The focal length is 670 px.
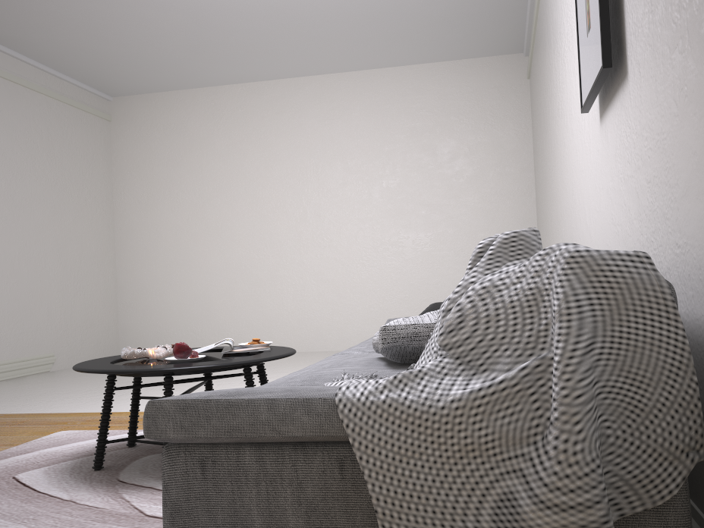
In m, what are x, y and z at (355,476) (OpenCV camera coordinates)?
(0.01, 0.43, 1.35)

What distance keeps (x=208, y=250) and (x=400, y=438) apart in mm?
7112

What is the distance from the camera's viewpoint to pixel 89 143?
8013mm

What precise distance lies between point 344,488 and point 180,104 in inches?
299

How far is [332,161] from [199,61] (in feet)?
5.88

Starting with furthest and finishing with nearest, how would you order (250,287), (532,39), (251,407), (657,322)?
(250,287) → (532,39) → (251,407) → (657,322)

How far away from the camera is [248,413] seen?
4.48 ft

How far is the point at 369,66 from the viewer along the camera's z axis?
765cm

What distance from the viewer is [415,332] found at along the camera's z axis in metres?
2.05

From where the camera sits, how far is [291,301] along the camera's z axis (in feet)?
25.9

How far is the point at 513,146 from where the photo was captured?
7376 mm

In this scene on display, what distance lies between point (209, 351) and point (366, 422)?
2123 mm

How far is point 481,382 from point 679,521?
440mm

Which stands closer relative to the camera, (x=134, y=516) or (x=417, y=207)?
(x=134, y=516)

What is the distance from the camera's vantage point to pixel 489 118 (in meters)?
7.44

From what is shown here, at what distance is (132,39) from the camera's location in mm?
6595

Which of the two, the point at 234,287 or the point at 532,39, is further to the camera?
the point at 234,287

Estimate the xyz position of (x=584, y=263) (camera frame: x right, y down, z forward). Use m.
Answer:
(0.44, 0.00, 1.25)

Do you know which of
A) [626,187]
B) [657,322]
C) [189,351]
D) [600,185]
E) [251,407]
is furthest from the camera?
[189,351]

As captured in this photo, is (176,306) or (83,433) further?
(176,306)

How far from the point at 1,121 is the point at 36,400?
3.02 meters

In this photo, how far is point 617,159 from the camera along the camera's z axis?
2239mm

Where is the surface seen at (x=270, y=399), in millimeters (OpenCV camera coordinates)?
(-165, 275, 1368)
